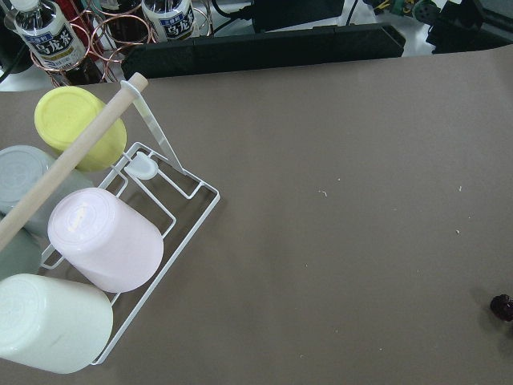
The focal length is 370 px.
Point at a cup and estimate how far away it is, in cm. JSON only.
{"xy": [113, 245], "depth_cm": 28.6}
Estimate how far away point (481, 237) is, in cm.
43.1
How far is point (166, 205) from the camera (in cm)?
45.3
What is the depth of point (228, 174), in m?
0.466
